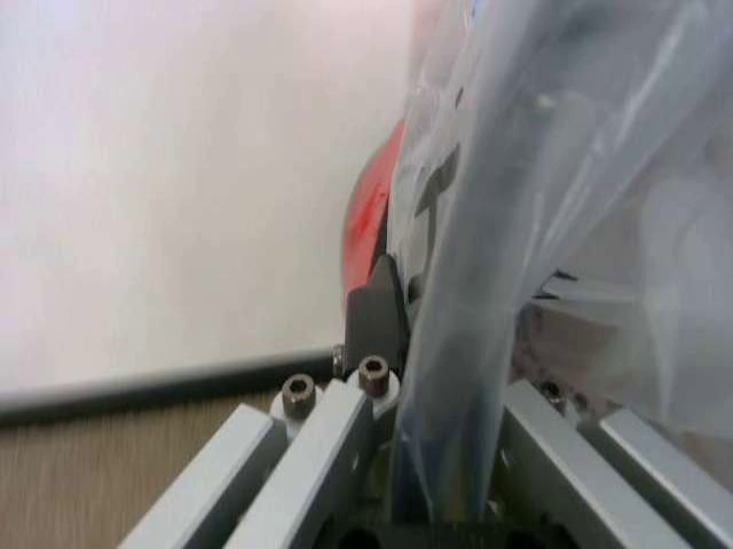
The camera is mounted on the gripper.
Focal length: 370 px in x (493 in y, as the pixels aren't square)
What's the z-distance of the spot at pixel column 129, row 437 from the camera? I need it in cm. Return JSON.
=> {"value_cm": 50.2}
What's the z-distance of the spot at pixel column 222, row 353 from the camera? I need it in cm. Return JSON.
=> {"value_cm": 49.5}
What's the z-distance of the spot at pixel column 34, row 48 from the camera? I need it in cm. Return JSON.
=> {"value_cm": 29.2}
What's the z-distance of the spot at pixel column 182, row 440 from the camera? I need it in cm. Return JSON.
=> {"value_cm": 49.8}
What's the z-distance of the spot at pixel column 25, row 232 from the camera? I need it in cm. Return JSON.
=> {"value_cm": 36.9}
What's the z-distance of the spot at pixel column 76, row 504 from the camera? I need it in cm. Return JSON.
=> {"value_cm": 44.9}
